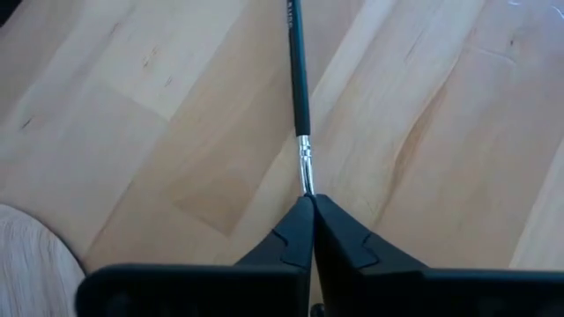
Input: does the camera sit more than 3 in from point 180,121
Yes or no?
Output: Yes.
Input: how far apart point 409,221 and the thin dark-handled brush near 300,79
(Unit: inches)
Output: 2.5 in.
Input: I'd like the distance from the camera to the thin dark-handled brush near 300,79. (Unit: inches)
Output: 4.2 in.
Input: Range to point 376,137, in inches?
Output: 4.1 in.
